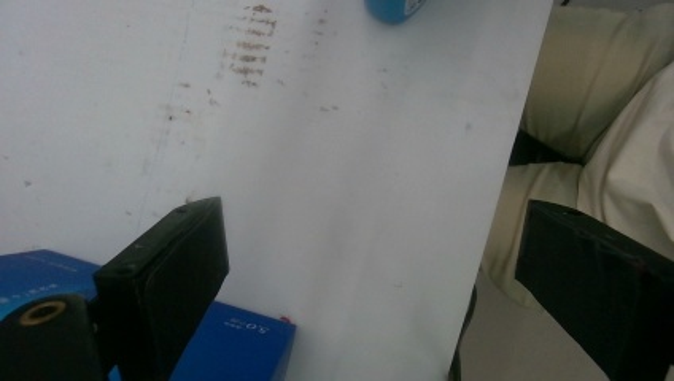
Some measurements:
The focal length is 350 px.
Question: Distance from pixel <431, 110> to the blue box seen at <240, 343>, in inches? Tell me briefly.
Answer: The distance is about 9.4 inches.

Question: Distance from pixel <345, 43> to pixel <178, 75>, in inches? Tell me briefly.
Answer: The distance is about 6.0 inches.

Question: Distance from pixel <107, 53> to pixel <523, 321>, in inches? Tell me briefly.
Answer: The distance is about 38.0 inches.

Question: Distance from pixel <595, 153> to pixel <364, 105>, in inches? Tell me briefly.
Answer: The distance is about 11.6 inches.

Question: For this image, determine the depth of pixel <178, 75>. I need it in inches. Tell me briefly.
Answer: 12.2 inches, roughly.

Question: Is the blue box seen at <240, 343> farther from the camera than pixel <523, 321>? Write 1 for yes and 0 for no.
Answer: 0

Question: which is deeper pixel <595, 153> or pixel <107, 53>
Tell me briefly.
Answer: Pixel <595, 153>, I'd say.

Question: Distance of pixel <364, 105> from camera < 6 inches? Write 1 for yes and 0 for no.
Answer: 0

